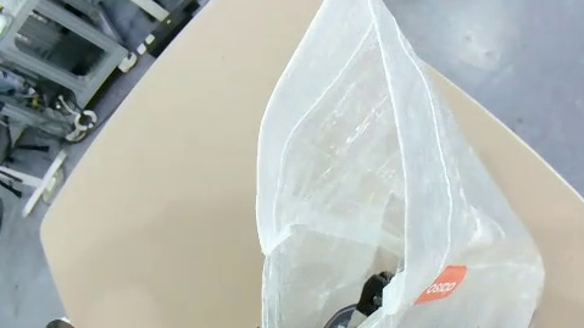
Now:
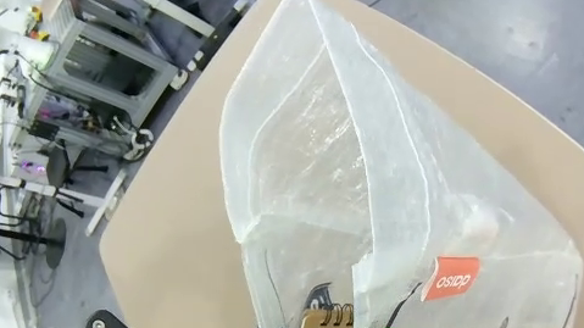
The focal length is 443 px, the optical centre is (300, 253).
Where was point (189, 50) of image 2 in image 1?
[140, 33]
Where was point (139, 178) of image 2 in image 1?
[85, 162]
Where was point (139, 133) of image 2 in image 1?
[83, 114]
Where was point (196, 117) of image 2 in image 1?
[151, 103]
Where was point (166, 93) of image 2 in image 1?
[113, 75]
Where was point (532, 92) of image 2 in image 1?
[484, 101]
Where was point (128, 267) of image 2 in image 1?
[70, 254]
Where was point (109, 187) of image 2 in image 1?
[48, 167]
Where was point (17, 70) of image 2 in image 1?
out of view
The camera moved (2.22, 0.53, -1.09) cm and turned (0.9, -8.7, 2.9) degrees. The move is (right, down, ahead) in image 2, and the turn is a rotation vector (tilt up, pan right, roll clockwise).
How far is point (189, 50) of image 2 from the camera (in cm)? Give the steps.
Same point in image 1: (140, 33)
Lens distortion: too large to triangulate
Depth by eye ≈ 225.2 cm
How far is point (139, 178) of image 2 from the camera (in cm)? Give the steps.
Same point in image 1: (85, 162)
Lens distortion: too large to triangulate
Depth by eye ≈ 73.4 cm
